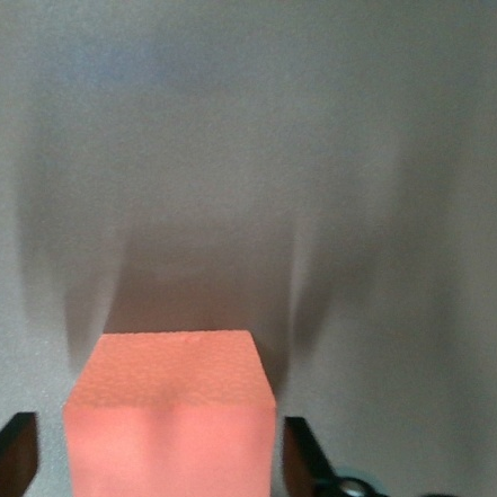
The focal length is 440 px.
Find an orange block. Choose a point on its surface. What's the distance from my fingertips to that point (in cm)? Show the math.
Where the fingertips would meet: at (160, 440), depth ≈ 16.4 cm
Orange block: at (168, 451), depth ≈ 12.0 cm
Ahead = object depth - fingertip depth = 12.0 - 16.4 = -4.4 cm
Right of the fingertips ≈ 0.5 cm
Down from the fingertips ≈ -1.4 cm
Distance = √(ahead² + right² + down²) = √((-4.4)² + 0.5² + (-1.4)²) = 4.6 cm
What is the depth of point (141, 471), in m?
0.122
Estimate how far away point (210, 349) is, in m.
0.155
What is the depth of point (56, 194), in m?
0.160
